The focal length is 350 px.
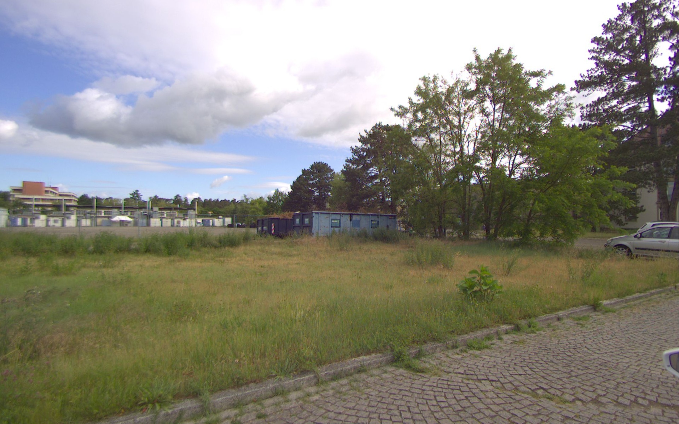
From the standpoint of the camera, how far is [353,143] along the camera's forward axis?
201 ft

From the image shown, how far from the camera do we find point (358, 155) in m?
60.5

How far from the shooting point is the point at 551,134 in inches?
547

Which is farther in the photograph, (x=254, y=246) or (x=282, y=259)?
(x=254, y=246)

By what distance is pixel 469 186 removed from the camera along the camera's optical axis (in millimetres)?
21702

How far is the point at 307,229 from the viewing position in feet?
60.5

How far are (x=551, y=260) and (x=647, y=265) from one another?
2.63 m

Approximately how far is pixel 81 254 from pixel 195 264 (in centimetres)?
332

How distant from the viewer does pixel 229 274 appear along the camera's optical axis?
916 cm

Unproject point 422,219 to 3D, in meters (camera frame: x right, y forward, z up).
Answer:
(5.04, 21.92, -0.33)

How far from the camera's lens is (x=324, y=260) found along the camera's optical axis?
468 inches

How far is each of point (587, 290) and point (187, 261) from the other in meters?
10.9

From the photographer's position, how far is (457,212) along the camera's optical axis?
18669 millimetres

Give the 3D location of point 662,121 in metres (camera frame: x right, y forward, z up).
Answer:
(25.86, 28.05, 7.19)

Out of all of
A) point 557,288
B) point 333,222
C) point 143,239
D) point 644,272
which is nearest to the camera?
point 557,288

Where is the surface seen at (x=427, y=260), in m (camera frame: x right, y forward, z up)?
(2.71, 11.04, -1.39)

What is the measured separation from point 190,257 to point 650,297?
13.0 metres

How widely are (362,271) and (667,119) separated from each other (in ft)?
100

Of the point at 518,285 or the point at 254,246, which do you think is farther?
the point at 254,246

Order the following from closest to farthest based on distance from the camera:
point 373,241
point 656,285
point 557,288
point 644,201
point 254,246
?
1. point 557,288
2. point 656,285
3. point 254,246
4. point 373,241
5. point 644,201

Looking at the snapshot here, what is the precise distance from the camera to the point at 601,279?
27.1 feet

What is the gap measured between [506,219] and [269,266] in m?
12.3

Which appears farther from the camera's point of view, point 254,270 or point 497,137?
point 497,137
